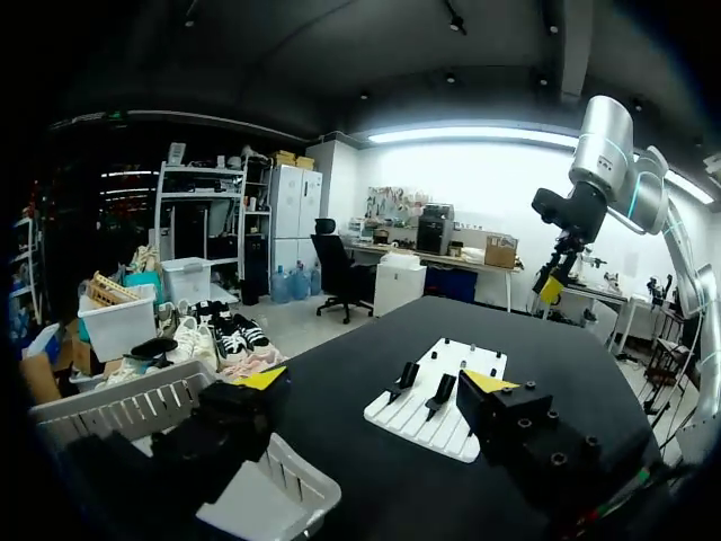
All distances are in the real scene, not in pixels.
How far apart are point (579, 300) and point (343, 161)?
4.227 m

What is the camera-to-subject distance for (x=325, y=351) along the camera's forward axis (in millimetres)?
449

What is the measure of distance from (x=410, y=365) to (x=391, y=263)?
7.136 feet

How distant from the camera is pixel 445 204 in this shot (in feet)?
9.912

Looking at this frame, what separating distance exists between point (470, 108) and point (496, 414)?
3576 millimetres

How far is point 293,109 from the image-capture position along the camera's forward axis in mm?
2841

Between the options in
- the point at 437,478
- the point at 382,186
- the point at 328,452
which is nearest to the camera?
the point at 437,478

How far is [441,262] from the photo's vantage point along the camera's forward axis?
2.774 metres

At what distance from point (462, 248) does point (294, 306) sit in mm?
2219

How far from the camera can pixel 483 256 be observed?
2520mm

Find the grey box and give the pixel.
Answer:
(127,402)

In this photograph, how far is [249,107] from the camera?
7.857 feet

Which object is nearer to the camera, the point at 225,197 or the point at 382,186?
the point at 225,197

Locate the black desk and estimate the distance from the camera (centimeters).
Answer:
[361, 353], 45.4 centimeters

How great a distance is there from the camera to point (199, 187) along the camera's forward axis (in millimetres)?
2175

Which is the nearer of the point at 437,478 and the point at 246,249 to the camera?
the point at 437,478

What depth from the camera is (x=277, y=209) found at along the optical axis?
9.883ft

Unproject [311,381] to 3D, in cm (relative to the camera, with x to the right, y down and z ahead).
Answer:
(-10.5, 15.5, 34.7)

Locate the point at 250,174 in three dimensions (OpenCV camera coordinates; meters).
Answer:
(-1.894, -1.647, 2.926)

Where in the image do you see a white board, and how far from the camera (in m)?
[418, 427], 0.256 m
